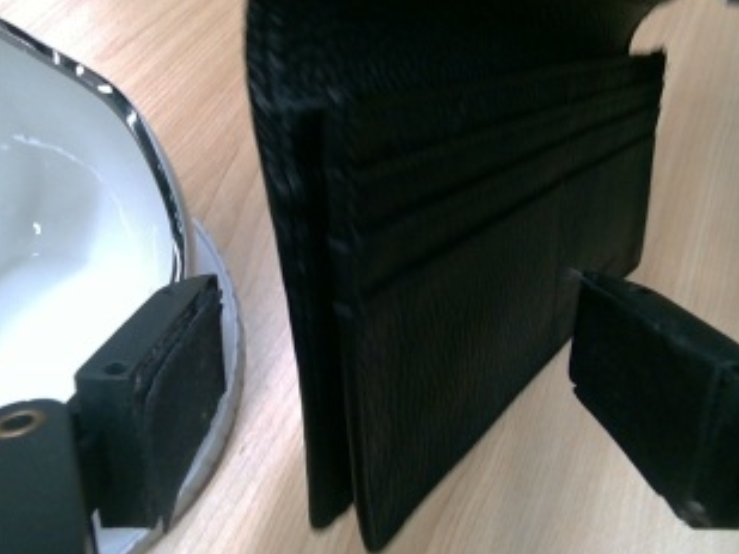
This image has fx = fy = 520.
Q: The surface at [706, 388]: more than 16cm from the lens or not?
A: nope
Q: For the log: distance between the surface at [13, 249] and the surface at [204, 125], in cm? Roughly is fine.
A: about 10cm
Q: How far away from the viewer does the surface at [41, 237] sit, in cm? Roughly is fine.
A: about 18cm
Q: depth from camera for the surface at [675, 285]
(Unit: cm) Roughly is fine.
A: about 23cm
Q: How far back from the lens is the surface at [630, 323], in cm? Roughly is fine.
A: about 8cm
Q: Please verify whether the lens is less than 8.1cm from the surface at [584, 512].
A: nope
